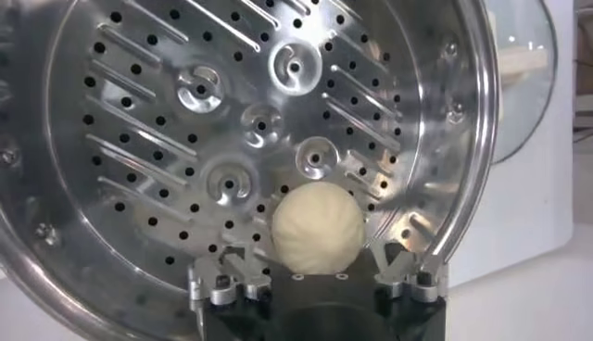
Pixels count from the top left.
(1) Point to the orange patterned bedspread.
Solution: I can't see the orange patterned bedspread here.
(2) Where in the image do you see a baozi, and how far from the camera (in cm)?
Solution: (x=318, y=227), 23 centimetres
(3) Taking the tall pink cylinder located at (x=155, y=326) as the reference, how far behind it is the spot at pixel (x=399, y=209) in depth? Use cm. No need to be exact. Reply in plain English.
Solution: This photo doesn't show any tall pink cylinder.
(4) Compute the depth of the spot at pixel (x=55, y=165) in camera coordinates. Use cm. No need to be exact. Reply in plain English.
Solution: Roughly 20 centimetres from the viewpoint.
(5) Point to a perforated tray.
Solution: (x=185, y=148)
